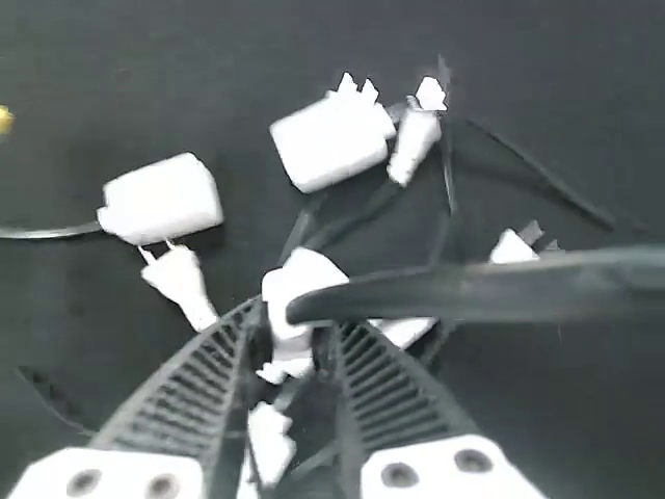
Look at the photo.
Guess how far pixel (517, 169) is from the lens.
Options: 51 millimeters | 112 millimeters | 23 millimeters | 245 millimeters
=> 245 millimeters
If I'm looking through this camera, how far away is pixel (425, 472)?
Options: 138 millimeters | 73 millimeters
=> 73 millimeters
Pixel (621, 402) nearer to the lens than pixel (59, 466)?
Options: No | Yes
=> No
